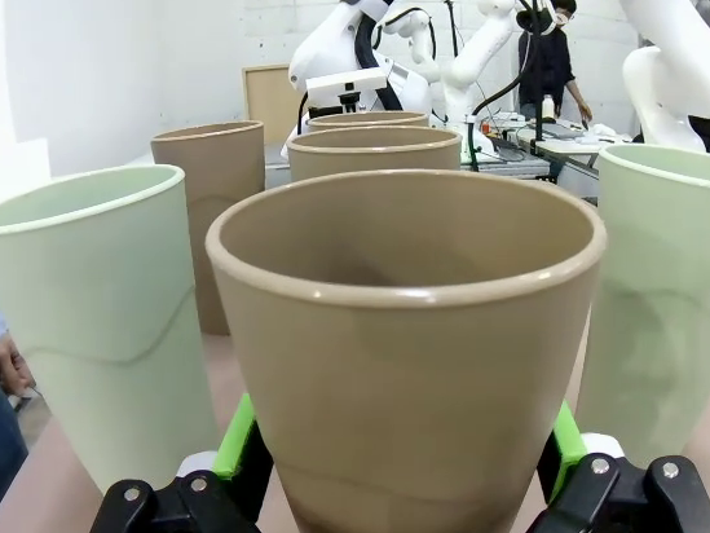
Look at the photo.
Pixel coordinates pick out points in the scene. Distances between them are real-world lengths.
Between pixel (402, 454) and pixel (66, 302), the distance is 122 mm.
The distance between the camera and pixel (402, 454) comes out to 75 mm.
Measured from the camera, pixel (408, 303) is 61 mm away.
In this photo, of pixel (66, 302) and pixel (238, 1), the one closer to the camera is pixel (66, 302).
